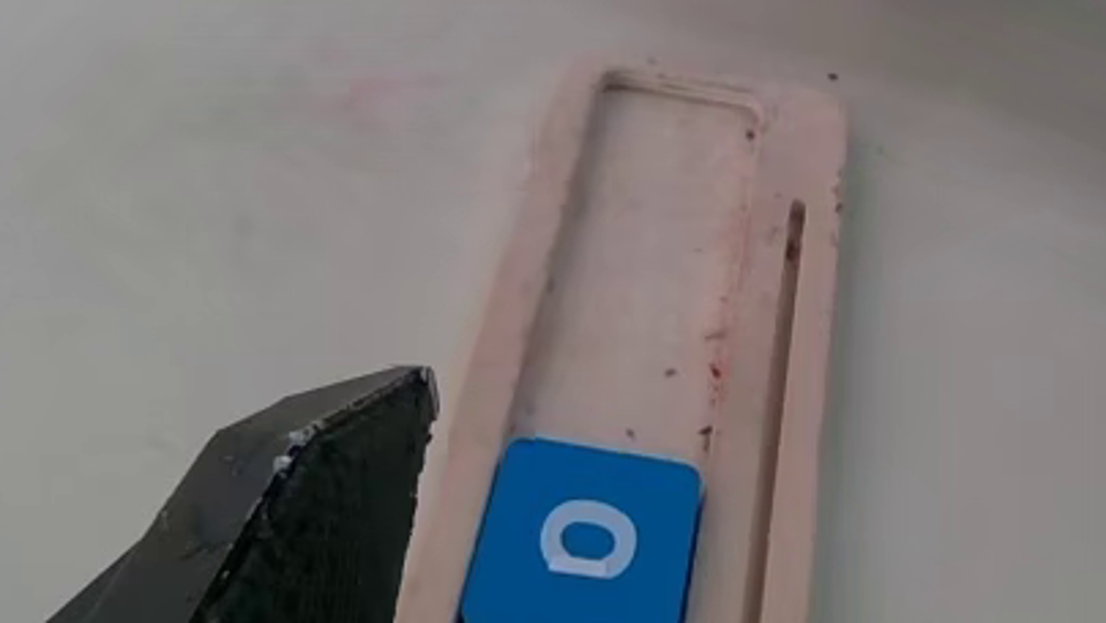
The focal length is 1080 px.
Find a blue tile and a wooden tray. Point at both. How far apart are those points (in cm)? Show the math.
Blue tile: pixel (585, 528), depth ≈ 16.0 cm
Wooden tray: pixel (664, 293), depth ≈ 19.5 cm
Gap across the image ≈ 3.8 cm
Depth gap = 19.5 - 16.0 = 3.5 cm
Total distance = sqrt(gap across the image^2 + depth gap^2) = sqrt(3.8^2 + 3.5^2) = 5.2 cm
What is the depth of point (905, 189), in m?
0.218
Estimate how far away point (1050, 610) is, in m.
0.172
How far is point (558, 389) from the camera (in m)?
0.182
